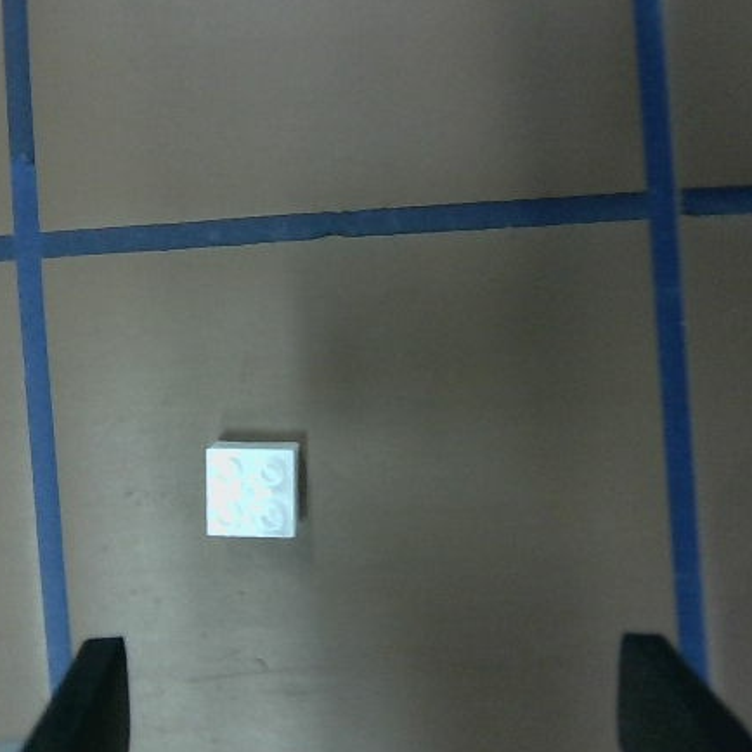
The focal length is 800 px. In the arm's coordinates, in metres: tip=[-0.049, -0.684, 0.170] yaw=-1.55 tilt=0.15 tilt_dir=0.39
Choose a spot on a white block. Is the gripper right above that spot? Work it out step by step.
White block: pixel (250, 475)
Spot straight below the gripper: (372, 516)
Offset right in the image ≈ -0.043 m
Offset up in the image ≈ 0.019 m
Image right, in the arm's axes = (cos(yaw), sin(yaw)) = (cos(-1.55), sin(-1.55)) = (0.021, -1.000)
Image up, in the arm's axes = (-sin(yaw), cos(yaw)) = (1.000, 0.021)
Move = offset right · image right + offset up · image up = -0.043 · (0.021, -1.000) + 0.019 · (1.000, 0.021) = (0.018, 0.043) m
New position = tip + move = (-0.049, -0.684) + (0.018, 0.043) = (-0.031, -0.641) m
Length of the move = √(0.018² + 0.043²) = 0.047 m
Lined up (within 0.02 m)? 0.047 ≥ 0.02, so no
